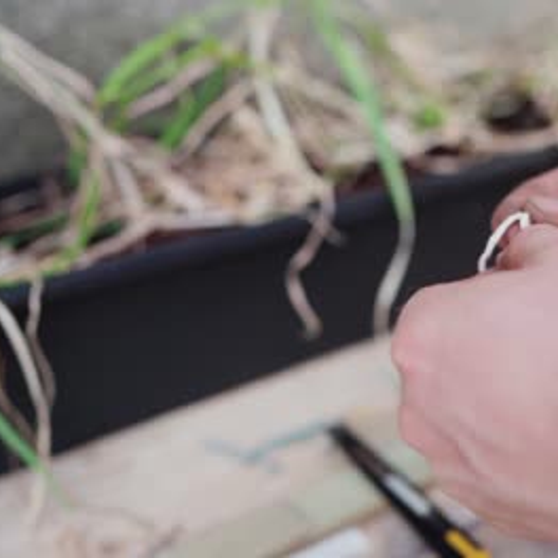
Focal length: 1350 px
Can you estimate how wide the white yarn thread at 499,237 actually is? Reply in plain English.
That'd be about 0.003 m.
